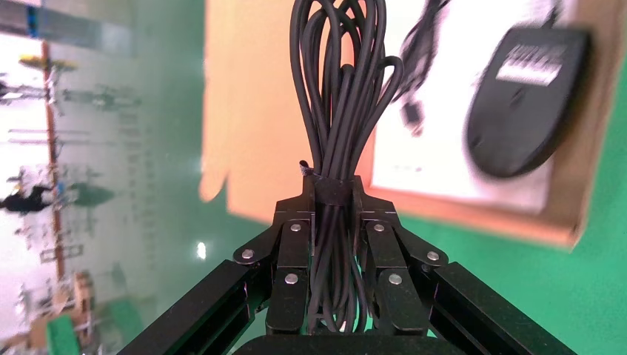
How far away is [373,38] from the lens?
0.444ft

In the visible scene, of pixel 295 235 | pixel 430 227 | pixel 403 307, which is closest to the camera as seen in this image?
pixel 403 307

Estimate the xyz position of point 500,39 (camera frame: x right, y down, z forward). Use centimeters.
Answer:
(13.1, -9.7, 22.5)

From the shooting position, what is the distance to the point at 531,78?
0.664 feet

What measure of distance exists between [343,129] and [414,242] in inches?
2.24

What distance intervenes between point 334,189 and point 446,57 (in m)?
0.17

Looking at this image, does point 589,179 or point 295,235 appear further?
point 589,179

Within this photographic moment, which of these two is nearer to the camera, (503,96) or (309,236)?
(309,236)

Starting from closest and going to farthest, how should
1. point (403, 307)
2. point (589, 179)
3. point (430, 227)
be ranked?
point (403, 307) → point (589, 179) → point (430, 227)

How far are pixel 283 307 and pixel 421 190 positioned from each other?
8.63 inches

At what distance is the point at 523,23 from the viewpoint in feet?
0.70

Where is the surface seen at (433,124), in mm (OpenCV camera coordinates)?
(98, -43, 264)

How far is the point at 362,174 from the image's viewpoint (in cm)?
31.1

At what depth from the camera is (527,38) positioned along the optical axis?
0.20m

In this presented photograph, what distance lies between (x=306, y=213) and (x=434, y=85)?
0.19 metres

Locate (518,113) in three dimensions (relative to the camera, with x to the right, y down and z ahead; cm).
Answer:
(13.4, -4.2, 20.9)

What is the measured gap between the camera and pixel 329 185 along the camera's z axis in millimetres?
148

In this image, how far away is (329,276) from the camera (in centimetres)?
15.3

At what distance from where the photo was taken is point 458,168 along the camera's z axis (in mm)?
254

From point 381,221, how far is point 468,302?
0.04 meters

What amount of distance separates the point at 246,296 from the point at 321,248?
0.184 feet

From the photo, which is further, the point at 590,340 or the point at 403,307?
the point at 590,340

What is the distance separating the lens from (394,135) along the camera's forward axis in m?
0.29
